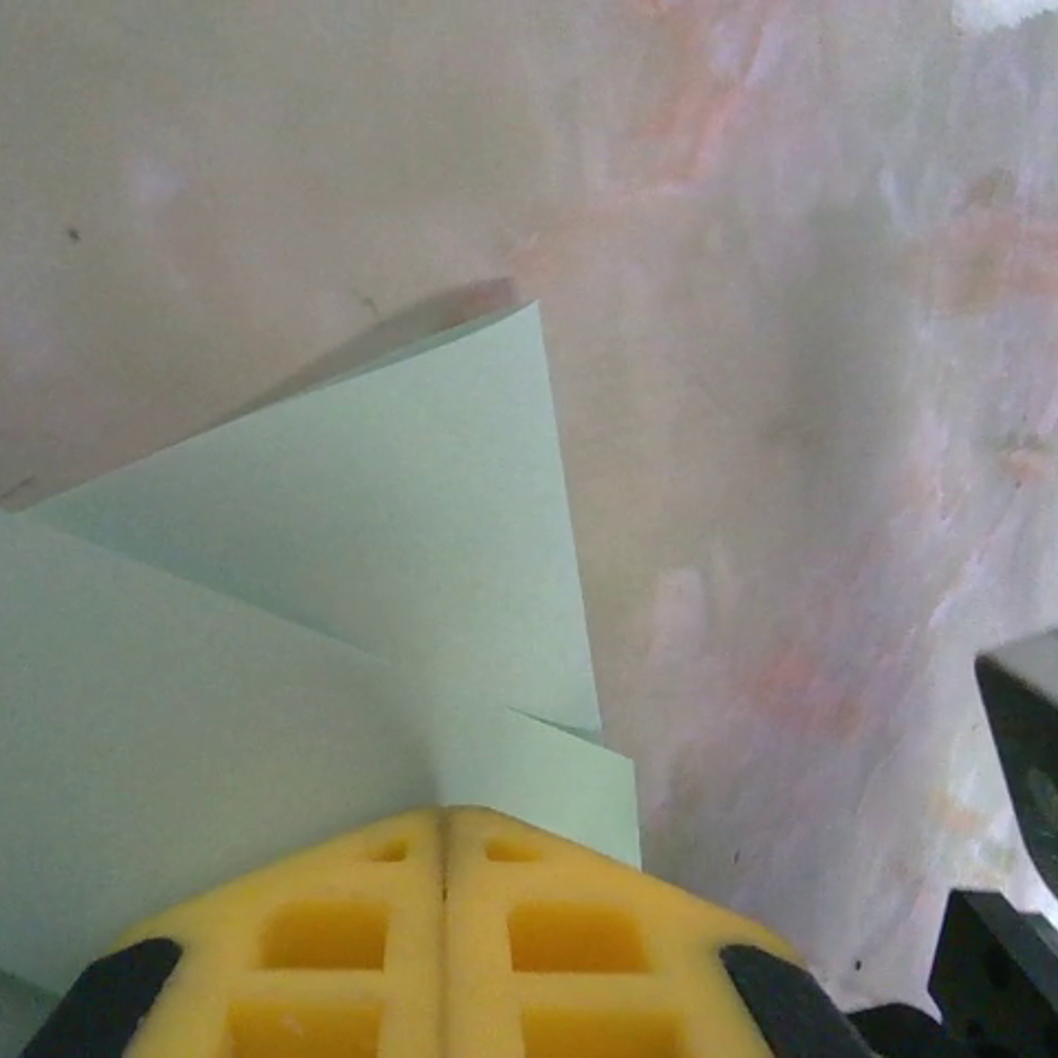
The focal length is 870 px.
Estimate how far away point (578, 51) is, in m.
0.091
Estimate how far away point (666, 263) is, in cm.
10.8
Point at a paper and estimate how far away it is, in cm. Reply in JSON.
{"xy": [9, 737], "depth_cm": 5.9}
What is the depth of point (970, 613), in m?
0.231
